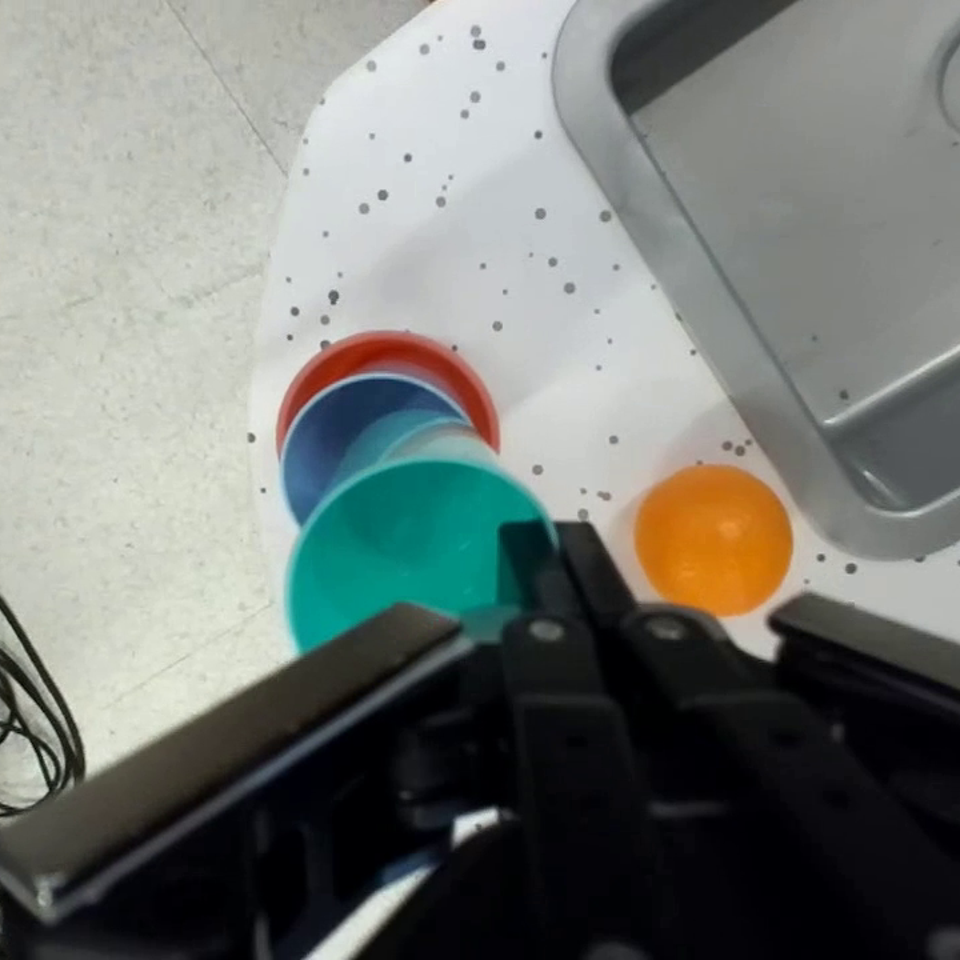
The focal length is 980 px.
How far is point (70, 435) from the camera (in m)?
0.908
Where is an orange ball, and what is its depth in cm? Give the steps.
Location: (715, 540)
Edge pixels: (636, 512), (789, 562)
Size in the image = √((789 − 636)² + (562 − 512)²) = 161 px
Actual size ≈ 4.2 cm
Depth = focal length × actual size ÷ size in the image = 980 × 4.2 ÷ 161 = 25.6 cm
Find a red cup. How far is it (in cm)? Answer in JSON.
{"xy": [383, 350], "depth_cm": 25.2}
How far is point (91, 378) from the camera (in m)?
0.889
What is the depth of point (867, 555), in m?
0.280
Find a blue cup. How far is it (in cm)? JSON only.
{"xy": [330, 440], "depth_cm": 23.4}
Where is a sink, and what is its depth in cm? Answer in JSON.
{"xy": [823, 268], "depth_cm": 32.6}
